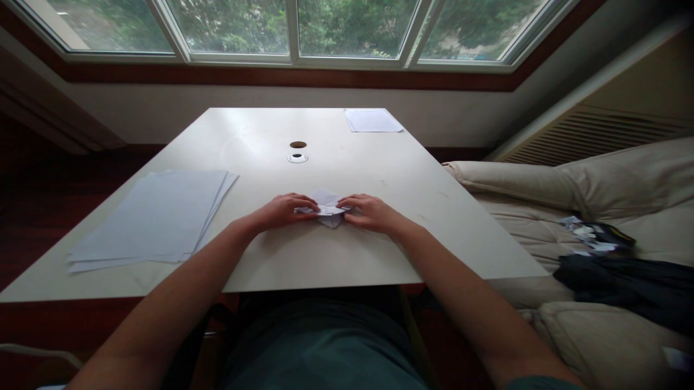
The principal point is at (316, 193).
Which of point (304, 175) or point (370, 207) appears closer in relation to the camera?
point (370, 207)

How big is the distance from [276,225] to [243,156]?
0.382 metres

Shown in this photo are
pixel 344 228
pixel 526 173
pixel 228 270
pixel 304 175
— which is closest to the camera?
pixel 228 270

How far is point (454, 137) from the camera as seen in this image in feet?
5.036

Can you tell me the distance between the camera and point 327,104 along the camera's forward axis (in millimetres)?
1379

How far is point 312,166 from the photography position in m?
0.516

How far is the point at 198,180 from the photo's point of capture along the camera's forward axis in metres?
0.462

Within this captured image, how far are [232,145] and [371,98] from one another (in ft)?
4.545

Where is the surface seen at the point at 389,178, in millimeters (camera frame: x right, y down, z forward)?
(207, -57, 479)

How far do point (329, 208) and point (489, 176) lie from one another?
1.011 metres

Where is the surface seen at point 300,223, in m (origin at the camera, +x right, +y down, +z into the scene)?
(-0.036, 0.084, 0.359)

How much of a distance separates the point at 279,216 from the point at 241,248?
3.65 inches

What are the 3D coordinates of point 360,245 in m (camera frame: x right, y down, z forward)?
(0.086, 0.134, 0.332)

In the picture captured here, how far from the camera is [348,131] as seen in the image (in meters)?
0.694

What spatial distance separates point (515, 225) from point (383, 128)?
862mm

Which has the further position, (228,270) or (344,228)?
(344,228)

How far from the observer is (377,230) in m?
0.307

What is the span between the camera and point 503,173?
87.9cm

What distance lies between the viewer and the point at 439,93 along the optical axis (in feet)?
4.511

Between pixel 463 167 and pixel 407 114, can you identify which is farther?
pixel 407 114

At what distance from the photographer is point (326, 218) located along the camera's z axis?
1.196 feet

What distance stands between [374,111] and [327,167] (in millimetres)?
617

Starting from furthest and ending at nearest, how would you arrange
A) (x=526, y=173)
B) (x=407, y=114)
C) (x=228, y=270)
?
(x=407, y=114) → (x=526, y=173) → (x=228, y=270)
